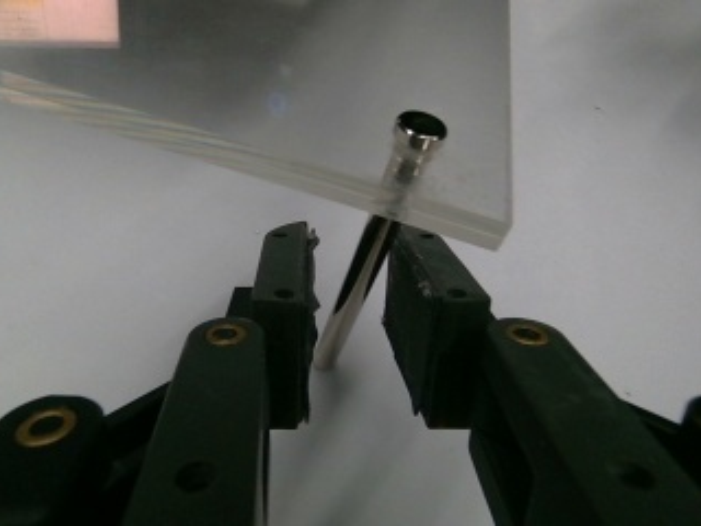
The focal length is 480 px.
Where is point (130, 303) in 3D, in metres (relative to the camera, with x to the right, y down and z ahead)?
(-0.059, 0.011, 0.123)

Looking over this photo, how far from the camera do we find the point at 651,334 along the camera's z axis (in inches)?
5.68

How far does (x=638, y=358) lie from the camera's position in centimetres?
13.9

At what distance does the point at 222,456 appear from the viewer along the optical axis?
1.96 inches

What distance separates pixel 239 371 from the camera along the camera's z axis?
6.3cm

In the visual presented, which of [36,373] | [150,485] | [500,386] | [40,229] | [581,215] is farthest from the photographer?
[581,215]

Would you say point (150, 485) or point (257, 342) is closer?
point (150, 485)

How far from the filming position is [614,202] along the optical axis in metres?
0.172

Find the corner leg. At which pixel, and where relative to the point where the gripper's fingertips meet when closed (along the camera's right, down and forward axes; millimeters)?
[351,296], offset (-2, 4, -20)

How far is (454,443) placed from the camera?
11.7cm

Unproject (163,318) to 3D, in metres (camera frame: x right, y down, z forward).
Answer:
(-0.050, 0.015, 0.122)

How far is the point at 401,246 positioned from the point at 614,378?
0.083 metres

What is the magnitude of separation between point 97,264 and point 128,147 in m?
0.046

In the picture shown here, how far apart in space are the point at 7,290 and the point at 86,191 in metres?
0.037

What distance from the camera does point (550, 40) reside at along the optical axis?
0.226 metres

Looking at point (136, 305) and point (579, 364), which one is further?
point (136, 305)

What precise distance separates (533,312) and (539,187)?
52 millimetres

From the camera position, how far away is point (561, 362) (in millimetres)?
67
